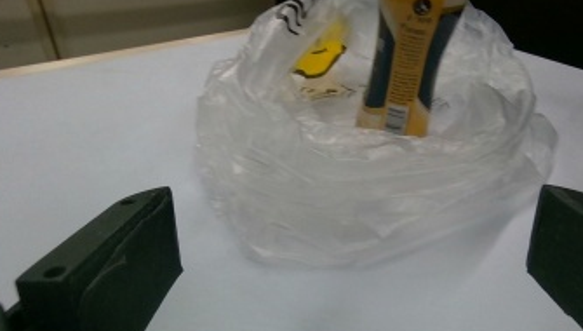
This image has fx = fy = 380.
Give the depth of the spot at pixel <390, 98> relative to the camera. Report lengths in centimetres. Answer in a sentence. From where the picture was taken, the spot at pixel <390, 98> is about 28.8 cm away.
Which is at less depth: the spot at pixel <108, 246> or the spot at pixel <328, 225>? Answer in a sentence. Comparing the spot at pixel <108, 246> with the spot at pixel <328, 225>, the nearer to the camera is the spot at pixel <108, 246>.
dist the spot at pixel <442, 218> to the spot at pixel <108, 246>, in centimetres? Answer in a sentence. As the crow flies, the spot at pixel <442, 218> to the spot at pixel <108, 246> is 22.3 cm.
